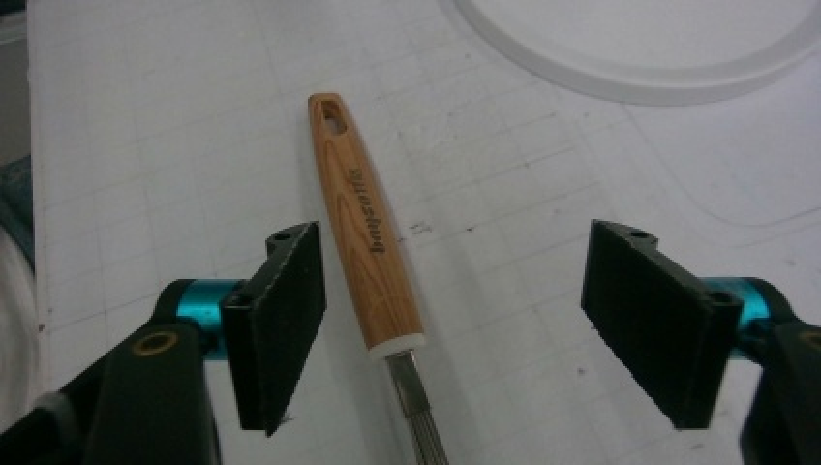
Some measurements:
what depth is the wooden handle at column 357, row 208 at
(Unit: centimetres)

15.9 cm.

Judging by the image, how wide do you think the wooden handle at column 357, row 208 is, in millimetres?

21 mm.

